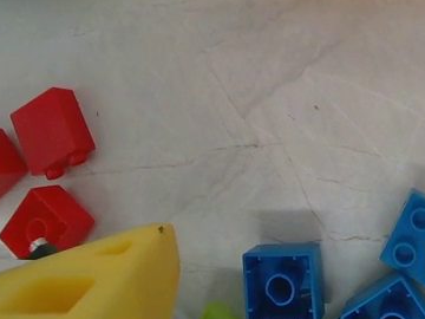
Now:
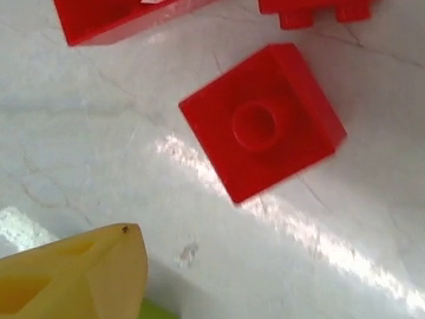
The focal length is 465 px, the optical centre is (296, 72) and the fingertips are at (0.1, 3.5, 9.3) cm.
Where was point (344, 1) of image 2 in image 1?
[66, 156]
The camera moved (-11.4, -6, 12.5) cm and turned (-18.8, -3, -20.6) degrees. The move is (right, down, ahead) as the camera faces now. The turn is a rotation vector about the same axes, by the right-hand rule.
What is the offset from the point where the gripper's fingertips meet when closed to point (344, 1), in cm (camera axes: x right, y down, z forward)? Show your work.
In image 1: (66, 156)
Lens distortion: small
Without the rotation = (66, 156) rotated by (18.8, 3, 20.6) degrees = (103, -77)
Disparity in x = 103 - 344 = -241 px
Pixels from centre = 103 - 296 = -193 px
Depth = (focal length * move right - pixels from centre * move ahead) / disparity = (465 * (-11.4) - (-193) * 12.5) / (-241) = (-5301 - (-2412.5)) / (-241) = -2888.5 / (-241) = 12.0 cm
Right of the camera = (x - centre x) * depth / focal length = (344 - 296) * 12.0 / 465 = 1.2 cm
Down from the camera = (y - centre y) * depth / focal length = (1 - 72) * 12.0 / 465 = -1.8 cm
From the fingertips = (right, down, depth) - fingertips = (1.2, -1.8, 12.0) - (0.1, 3.5, 9.3) = (1.1, -5.3, 2.7) cm
Is that point where the fingertips would close? no
